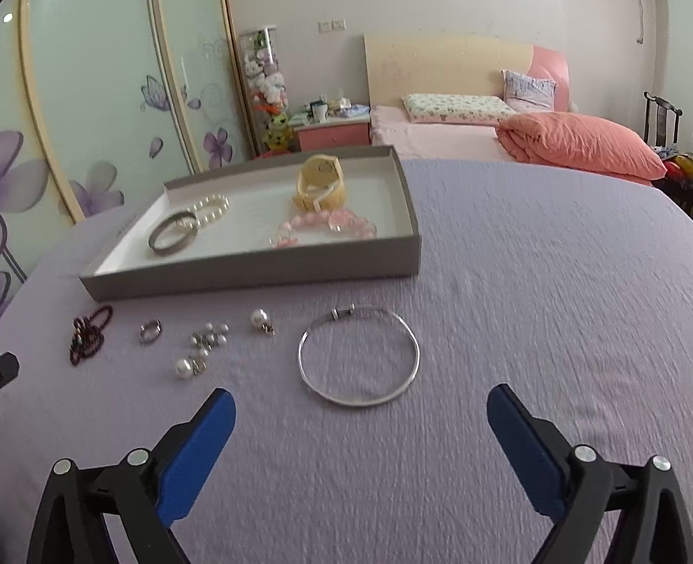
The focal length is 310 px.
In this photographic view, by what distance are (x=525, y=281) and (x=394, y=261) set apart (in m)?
0.10

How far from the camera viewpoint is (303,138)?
1.82m

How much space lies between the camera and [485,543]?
0.299 feet

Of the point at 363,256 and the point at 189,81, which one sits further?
the point at 189,81

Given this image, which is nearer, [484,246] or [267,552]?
[267,552]

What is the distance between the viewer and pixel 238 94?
1.83 meters

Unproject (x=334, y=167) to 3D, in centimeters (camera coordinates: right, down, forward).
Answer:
(-1.4, -12.3, 32.3)

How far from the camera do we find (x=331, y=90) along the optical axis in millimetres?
1891

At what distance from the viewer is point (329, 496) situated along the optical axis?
0.12 m

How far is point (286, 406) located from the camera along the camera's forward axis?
0.16 m

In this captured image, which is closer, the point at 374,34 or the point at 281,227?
the point at 281,227

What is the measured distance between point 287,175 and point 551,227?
1.017 ft

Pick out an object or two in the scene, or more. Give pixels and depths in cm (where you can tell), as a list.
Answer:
- thin silver bangle (359, 360)
- bed (444, 133): 140.3 cm

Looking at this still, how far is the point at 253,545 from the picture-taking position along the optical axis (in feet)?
0.34

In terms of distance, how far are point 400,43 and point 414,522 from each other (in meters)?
2.26

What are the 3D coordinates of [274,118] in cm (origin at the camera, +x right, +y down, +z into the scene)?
(-49.1, -109.7, 186.3)

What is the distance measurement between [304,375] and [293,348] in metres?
0.02

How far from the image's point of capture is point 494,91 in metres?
1.71
